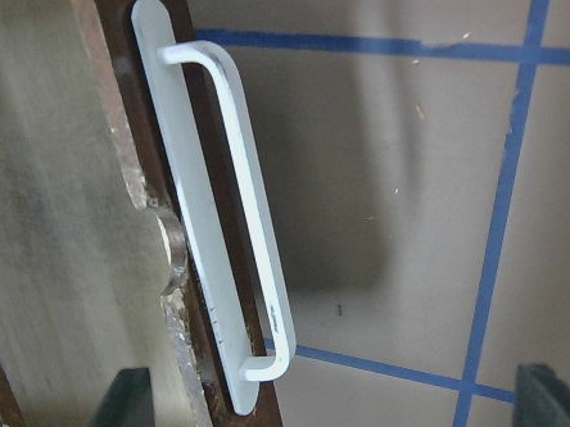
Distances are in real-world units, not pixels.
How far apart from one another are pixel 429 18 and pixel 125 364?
0.909ft

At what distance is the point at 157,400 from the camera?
35.9 cm

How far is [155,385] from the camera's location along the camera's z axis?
354 millimetres

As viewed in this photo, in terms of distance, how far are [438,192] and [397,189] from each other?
0.090ft

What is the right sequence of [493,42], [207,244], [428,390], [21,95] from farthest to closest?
[428,390]
[493,42]
[21,95]
[207,244]

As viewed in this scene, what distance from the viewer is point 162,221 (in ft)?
0.85

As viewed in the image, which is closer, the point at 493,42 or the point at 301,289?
the point at 493,42

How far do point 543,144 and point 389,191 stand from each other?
10.0 cm

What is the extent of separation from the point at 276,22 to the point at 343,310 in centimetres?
21.3

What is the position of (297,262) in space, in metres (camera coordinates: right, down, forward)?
(0.009, 0.037, 0.453)

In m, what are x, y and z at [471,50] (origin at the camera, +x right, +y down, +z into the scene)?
(0.111, -0.097, 0.361)

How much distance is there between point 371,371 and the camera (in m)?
0.46

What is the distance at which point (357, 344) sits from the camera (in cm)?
46.0

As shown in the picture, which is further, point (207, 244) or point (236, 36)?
point (236, 36)

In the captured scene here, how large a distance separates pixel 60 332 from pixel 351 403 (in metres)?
0.23

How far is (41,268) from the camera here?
0.36m

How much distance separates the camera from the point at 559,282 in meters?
0.39

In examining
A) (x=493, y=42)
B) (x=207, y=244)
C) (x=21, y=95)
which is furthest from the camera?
(x=493, y=42)

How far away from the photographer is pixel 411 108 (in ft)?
1.26

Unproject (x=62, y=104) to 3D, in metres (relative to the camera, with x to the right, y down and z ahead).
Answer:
(-0.115, -0.056, 0.314)

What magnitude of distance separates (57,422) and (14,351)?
56 millimetres

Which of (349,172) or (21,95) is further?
(349,172)

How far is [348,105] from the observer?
0.40 metres
